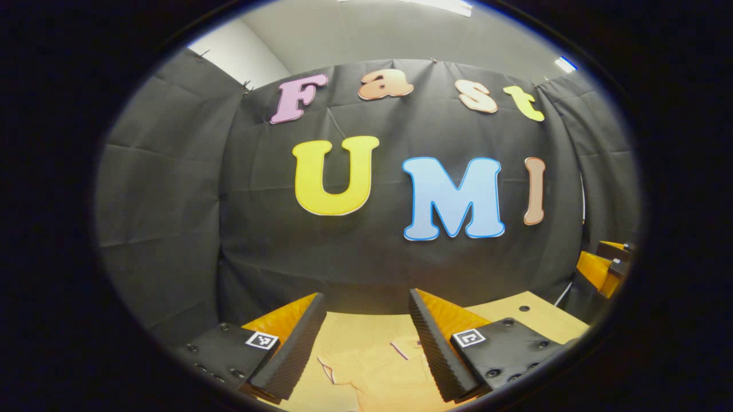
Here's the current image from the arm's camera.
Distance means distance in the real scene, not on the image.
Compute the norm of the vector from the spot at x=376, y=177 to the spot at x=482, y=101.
78.3 cm

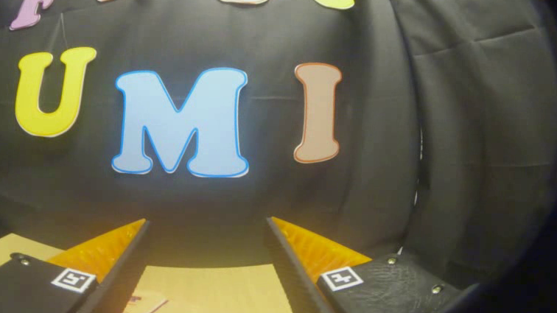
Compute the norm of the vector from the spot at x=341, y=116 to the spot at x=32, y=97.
99.7 cm

